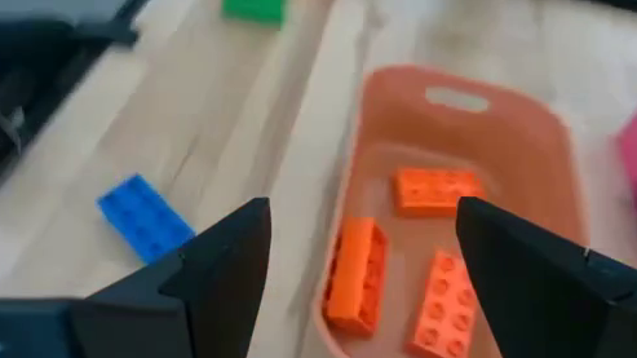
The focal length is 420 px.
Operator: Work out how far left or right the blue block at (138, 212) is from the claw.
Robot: Left 0.129 meters.
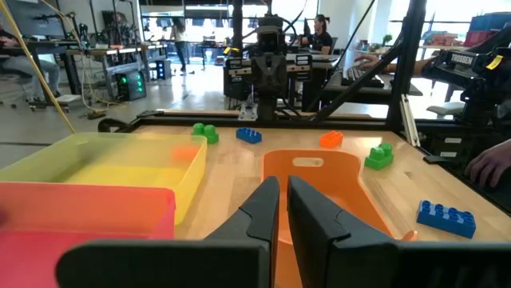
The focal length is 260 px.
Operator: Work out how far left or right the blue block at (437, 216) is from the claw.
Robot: Right 0.234 meters.
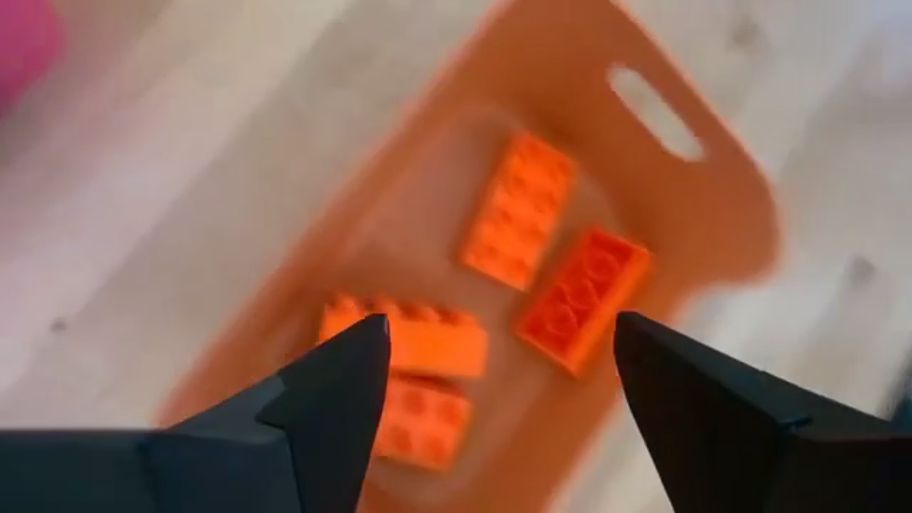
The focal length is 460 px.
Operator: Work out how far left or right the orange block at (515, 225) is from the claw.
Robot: Right 0.012 meters.
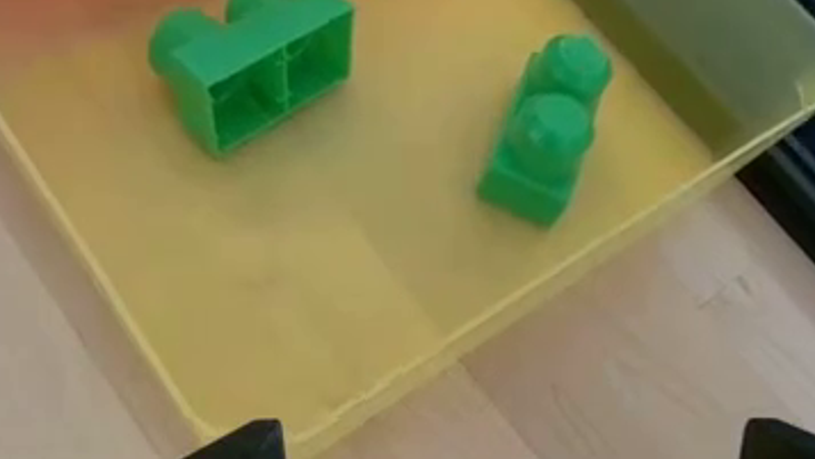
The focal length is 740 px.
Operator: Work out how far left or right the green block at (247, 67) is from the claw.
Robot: Left 0.073 meters.
